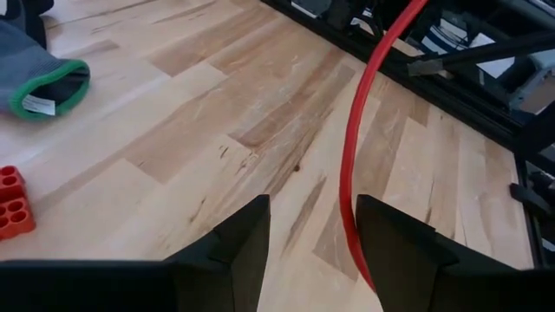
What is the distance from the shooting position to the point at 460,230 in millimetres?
309

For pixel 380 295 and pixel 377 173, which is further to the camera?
pixel 377 173

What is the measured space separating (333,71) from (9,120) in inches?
14.82

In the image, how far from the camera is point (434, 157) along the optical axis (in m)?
0.378

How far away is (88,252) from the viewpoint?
0.602 ft

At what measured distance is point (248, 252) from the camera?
0.070 m

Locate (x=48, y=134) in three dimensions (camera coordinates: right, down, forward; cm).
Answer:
(-18.7, -1.9, 22.4)

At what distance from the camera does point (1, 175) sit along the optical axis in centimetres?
18.1

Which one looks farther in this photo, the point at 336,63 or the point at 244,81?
the point at 336,63

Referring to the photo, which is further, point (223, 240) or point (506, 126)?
point (506, 126)

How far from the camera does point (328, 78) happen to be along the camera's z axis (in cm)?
41.3

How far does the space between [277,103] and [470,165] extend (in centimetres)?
28.8

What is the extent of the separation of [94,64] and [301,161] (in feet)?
0.771

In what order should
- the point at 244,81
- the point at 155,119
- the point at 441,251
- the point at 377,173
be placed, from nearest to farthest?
1. the point at 441,251
2. the point at 155,119
3. the point at 377,173
4. the point at 244,81

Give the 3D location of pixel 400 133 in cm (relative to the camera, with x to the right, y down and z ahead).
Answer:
(16.6, -3.6, 38.6)

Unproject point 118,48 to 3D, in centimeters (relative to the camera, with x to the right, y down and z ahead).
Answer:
(-18.0, -12.3, 31.0)

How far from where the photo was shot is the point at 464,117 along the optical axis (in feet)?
1.517

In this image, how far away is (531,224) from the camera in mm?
357

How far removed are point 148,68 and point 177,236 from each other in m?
0.198

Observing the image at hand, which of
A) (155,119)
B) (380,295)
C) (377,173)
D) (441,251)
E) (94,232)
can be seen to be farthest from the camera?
(377,173)

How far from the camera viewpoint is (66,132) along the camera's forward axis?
230 millimetres

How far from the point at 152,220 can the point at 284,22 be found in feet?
1.312

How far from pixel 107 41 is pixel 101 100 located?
97mm
